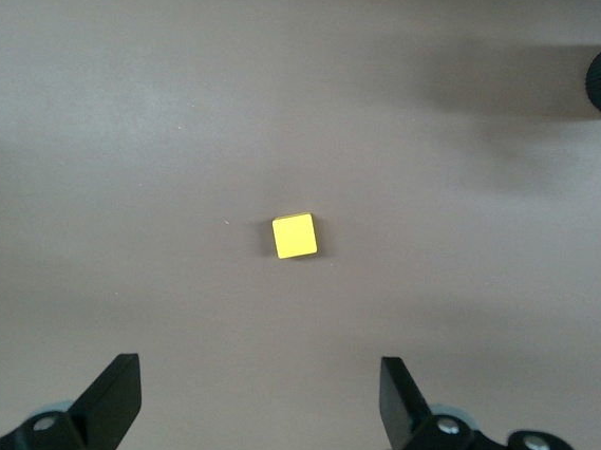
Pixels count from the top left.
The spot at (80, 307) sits 57.7 centimeters from the camera.
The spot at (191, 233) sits 56.4 centimeters from the camera.
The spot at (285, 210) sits 56.0 centimeters from the camera.
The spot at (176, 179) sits 55.8 centimeters from the camera.
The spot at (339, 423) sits 58.7 centimeters from the camera.
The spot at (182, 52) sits 54.1 centimeters from the camera.
